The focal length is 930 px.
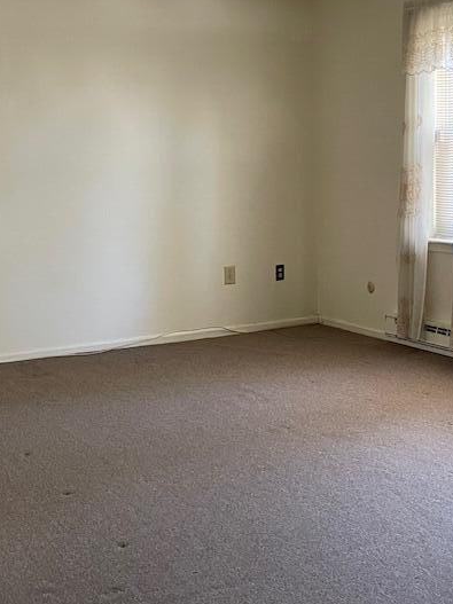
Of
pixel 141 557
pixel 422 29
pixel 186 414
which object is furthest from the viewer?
pixel 422 29

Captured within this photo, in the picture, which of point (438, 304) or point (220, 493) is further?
point (438, 304)

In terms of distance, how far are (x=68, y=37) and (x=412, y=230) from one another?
7.44 feet

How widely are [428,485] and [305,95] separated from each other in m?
3.38

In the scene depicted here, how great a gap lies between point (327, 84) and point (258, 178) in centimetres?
76

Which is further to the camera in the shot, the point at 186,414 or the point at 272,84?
the point at 272,84

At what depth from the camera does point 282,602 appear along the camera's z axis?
2.62 m

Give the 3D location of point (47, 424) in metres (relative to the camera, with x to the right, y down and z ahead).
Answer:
(-0.82, 0.56, 4.22)

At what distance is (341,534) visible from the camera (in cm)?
305

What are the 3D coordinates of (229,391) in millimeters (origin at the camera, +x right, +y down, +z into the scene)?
(17, 456, 4724)

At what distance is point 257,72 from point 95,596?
4.04 meters

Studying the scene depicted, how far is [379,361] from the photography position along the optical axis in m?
5.24

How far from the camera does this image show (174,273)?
5.82 m

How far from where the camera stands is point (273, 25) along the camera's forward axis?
594 cm

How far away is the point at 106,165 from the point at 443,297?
2.12m

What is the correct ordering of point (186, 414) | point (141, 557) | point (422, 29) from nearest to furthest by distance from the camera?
point (141, 557) < point (186, 414) < point (422, 29)

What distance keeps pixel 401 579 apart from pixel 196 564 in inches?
24.3

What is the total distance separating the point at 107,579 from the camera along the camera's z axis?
9.06ft

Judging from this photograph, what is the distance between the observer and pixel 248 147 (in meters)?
5.95

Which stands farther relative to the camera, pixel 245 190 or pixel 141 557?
pixel 245 190

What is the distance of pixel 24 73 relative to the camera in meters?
5.21

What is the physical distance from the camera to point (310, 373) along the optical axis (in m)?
5.04

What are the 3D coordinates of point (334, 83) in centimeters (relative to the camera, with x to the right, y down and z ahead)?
(69, -141, 597)
